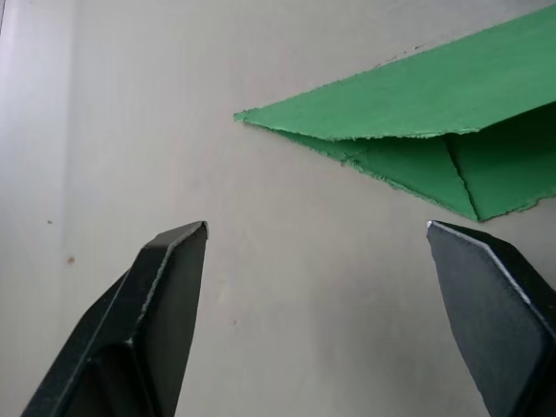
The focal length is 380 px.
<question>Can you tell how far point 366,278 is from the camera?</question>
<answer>12.1 cm.</answer>
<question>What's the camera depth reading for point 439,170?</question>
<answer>13.1 cm.</answer>
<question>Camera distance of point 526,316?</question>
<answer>6.2 cm.</answer>
